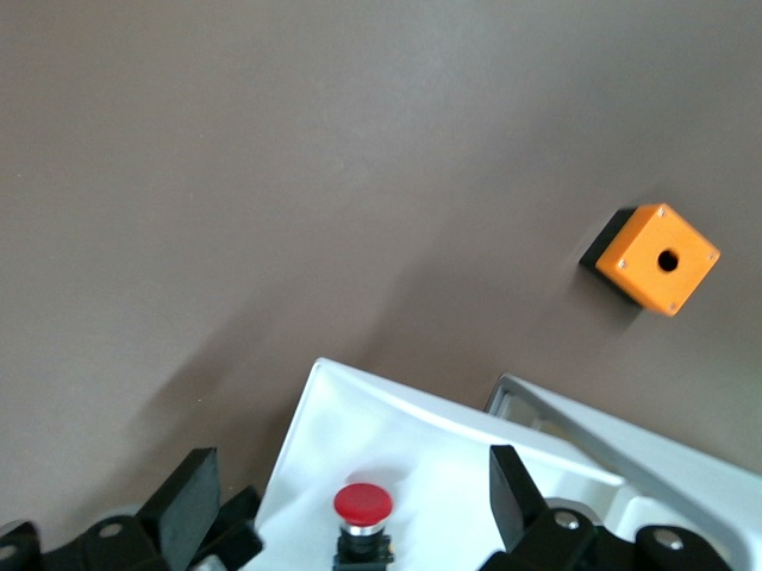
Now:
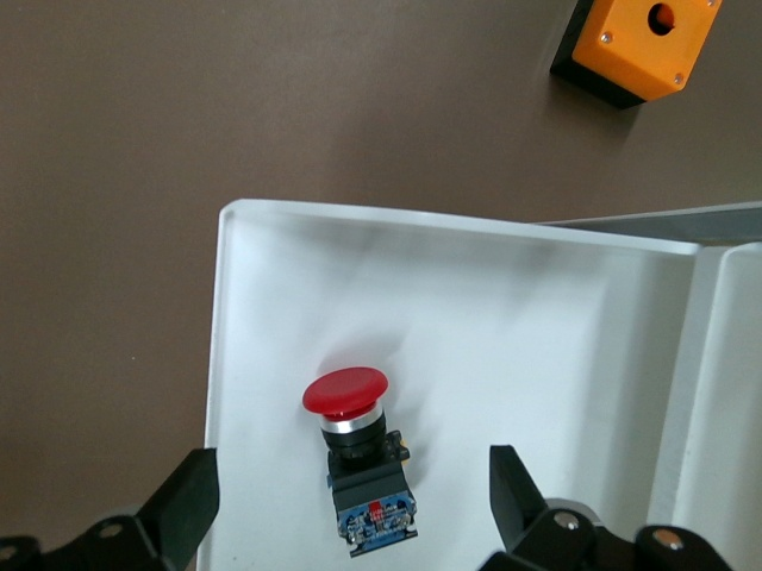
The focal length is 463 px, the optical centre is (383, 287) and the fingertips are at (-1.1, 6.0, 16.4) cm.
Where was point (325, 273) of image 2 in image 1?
[374, 418]
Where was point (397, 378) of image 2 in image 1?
[399, 498]
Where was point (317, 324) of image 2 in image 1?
[355, 448]
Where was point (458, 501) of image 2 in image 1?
out of view
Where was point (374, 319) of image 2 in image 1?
[394, 454]
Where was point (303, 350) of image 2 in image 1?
[340, 462]
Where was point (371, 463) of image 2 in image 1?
[366, 559]
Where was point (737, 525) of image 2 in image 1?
out of view
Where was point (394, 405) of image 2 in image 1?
[392, 516]
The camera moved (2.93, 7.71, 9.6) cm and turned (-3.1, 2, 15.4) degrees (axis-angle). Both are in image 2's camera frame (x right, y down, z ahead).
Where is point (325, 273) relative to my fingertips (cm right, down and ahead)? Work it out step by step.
Same point in image 1: (374, 418)
Lens distortion: small
Without the rotation = (374, 418) rotated by (3.1, -2, -15.4) degrees = (390, 391)
Shift in y = 391 - 273 = 118 px
Pixels from centre = 391 - 287 = 104 px
Depth = (focal length * move down - pixels from centre * move ahead) / shift = (463 * 7.71 - 104 * 9.6) / 118 = (3569.73 - 998.4) / 118 = 2571.33 / 118 = 21.8 cm
Right of the camera = (x - centre x) * depth / focal length = (325 - 383) * 21.8 / 463 = -2.7 cm
Down from the camera = (y - centre y) * depth / focal length = (273 - 287) * 21.8 / 463 = -0.7 cm
From the fingertips = (right, down, depth) - fingertips = (-2.7, -0.7, 21.8) - (-1.1, 6.0, 16.4) = (-1.6, -6.7, 5.4) cm
Between the fingers? no
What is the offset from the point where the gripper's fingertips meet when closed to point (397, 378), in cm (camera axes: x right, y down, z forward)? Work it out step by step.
Same point in image 1: (399, 498)
Lens distortion: small
Without the rotation = (399, 498) rotated by (3.1, -2, -15.4) degrees = (434, 459)
Shift in y = 459 - 378 = 81 px
Pixels from centre = 459 - 287 = 172 px
Depth = (focal length * move down - pixels from centre * move ahead) / shift = (463 * 7.71 - 172 * 9.6) / 81 = (3569.73 - 1651.2) / 81 = 1918.53 / 81 = 23.7 cm
Right of the camera = (x - centre x) * depth / focal length = (397 - 383) * 23.7 / 463 = 0.7 cm
Down from the camera = (y - centre y) * depth / focal length = (378 - 287) * 23.7 / 463 = 4.7 cm
From the fingertips = (right, down, depth) - fingertips = (0.7, 4.7, 23.7) - (-1.1, 6.0, 16.4) = (1.8, -1.3, 7.3) cm
Between the fingers? no
